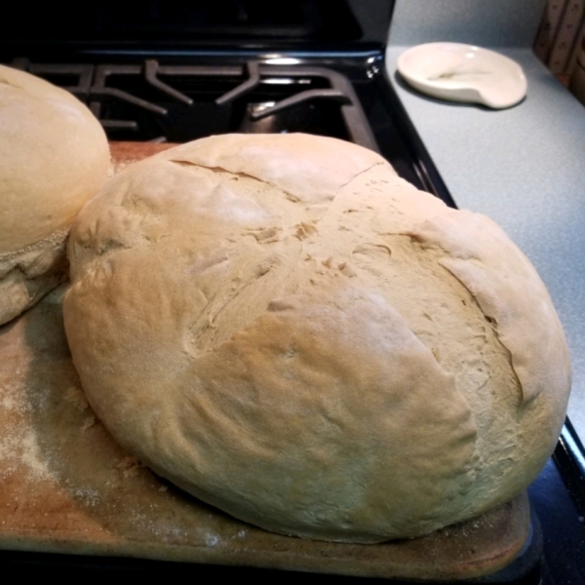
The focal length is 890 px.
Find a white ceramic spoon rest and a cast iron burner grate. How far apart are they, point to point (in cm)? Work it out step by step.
White ceramic spoon rest: pixel (463, 74), depth: about 80.7 cm
Cast iron burner grate: pixel (211, 99), depth: about 74.8 cm
Offset across the image: about 22.7 cm
Depth offset = 80.7 - 74.8 = 5.9 cm
Total distance = sqrt(offset across the image^2 + depth offset^2) = sqrt(22.7^2 + 5.9^2) = 23.5 cm
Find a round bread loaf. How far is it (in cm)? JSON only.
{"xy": [314, 337], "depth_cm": 46.3}
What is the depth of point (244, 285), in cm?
49.0
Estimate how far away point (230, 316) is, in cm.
48.3
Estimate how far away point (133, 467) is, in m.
0.498
